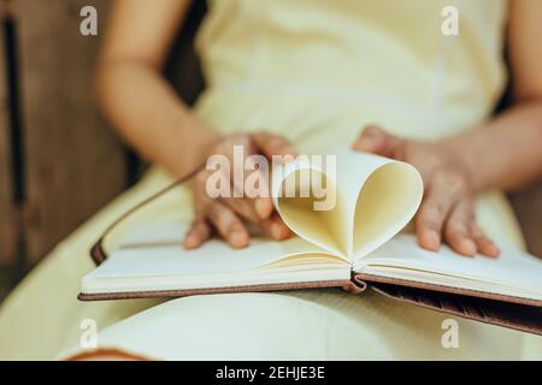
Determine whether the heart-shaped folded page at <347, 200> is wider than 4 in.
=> No
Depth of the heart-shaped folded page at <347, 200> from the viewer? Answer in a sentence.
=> The distance between the lens and the heart-shaped folded page at <347, 200> is 18.6 in.
